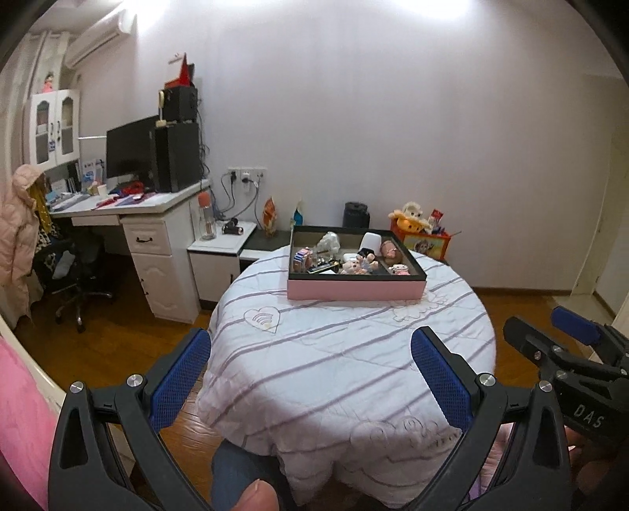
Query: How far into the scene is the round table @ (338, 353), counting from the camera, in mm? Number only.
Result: 350
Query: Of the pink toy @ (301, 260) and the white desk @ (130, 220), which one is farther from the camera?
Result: white desk
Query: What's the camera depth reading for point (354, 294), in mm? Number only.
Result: 463
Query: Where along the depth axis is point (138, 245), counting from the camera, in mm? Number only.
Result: 1018
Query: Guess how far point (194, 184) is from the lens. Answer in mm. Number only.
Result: 1241
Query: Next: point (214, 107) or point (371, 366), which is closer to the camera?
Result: point (371, 366)
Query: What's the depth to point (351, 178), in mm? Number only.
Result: 1347
